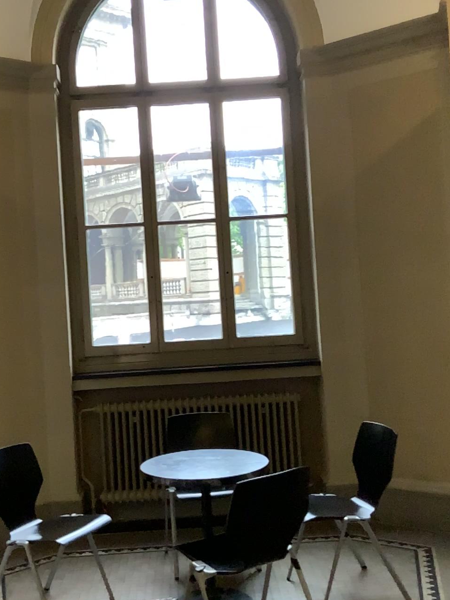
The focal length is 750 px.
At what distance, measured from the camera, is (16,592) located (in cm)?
397

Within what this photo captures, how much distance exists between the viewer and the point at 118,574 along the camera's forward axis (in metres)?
4.17

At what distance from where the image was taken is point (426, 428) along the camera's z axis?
4905 mm

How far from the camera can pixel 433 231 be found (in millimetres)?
4748

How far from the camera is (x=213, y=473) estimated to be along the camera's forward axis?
3636 millimetres

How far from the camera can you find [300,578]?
3949mm

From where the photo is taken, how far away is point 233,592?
3799 mm

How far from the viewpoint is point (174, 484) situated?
361 centimetres

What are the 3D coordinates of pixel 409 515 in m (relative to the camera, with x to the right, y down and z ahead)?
(1.17, 1.36, 4.85)

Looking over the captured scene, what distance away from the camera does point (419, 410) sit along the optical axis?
4.93 meters
